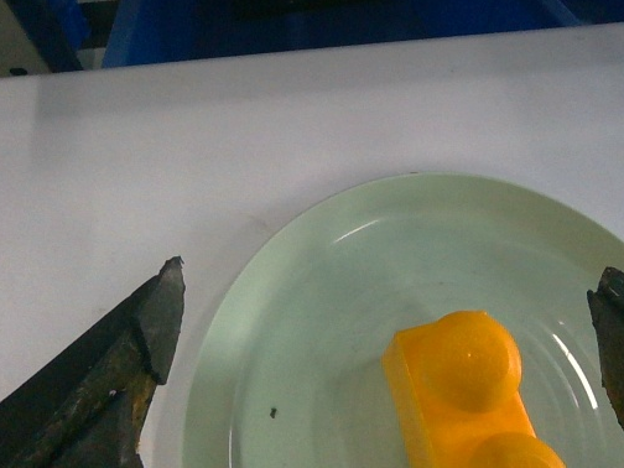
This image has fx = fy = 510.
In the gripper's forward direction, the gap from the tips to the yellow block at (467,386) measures 0.9 cm.
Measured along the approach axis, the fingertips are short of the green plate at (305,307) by 6.6 cm.
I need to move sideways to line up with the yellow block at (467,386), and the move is 2.4 cm right.
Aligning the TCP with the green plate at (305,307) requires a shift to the left.
